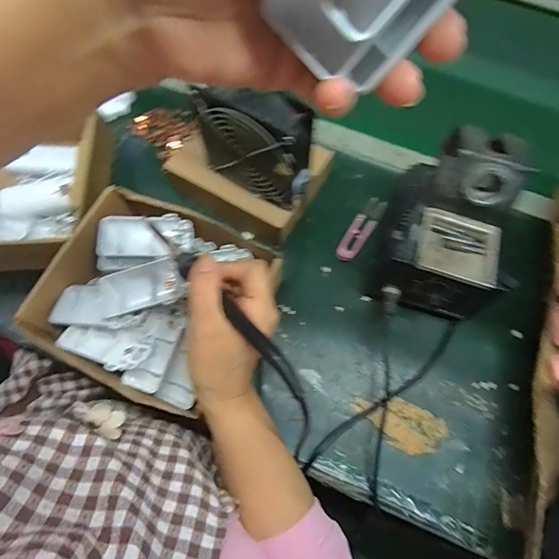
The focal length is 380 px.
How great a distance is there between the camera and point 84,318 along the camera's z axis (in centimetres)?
38.2

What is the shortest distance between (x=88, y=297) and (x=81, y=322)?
0.03 metres

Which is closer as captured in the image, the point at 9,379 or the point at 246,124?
the point at 246,124

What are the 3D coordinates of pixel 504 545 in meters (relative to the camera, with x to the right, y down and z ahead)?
(0.219, 0.259, 0.366)

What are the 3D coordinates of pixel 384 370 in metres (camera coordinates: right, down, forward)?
(0.117, 0.101, 0.418)

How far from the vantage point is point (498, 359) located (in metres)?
0.43

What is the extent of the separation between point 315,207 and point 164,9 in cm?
36.9

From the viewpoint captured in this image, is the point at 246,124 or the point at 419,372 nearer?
the point at 246,124

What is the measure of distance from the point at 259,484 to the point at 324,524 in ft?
0.24

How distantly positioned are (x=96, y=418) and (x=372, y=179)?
1.397ft

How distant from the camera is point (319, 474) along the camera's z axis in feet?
1.24

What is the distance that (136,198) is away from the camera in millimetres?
423

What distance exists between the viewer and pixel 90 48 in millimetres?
147

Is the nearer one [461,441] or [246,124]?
[246,124]

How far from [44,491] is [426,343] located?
378mm

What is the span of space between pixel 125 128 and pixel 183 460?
1.468ft

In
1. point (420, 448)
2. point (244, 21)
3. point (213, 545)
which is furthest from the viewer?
point (420, 448)

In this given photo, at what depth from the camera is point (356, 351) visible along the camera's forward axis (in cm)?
42.9

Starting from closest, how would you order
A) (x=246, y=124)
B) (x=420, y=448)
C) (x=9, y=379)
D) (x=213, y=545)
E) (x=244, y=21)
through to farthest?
1. (x=244, y=21)
2. (x=213, y=545)
3. (x=246, y=124)
4. (x=420, y=448)
5. (x=9, y=379)

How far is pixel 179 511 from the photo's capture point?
0.26 meters

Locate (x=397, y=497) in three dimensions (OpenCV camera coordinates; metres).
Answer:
(0.118, 0.217, 0.374)

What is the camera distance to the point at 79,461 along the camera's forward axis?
9.94 inches

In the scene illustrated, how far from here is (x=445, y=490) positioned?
38.1cm
